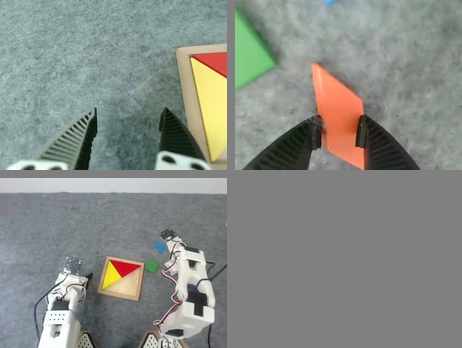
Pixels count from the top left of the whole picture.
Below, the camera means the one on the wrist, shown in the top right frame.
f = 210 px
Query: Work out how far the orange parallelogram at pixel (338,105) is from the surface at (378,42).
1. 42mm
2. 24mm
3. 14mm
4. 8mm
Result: 1.
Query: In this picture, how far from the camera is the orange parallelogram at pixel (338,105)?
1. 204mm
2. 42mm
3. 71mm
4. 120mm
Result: 4.
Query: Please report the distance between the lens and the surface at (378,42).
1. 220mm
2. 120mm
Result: 2.
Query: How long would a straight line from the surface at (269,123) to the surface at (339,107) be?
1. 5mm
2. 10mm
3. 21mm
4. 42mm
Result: 4.
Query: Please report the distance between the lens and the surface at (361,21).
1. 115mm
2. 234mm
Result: 1.
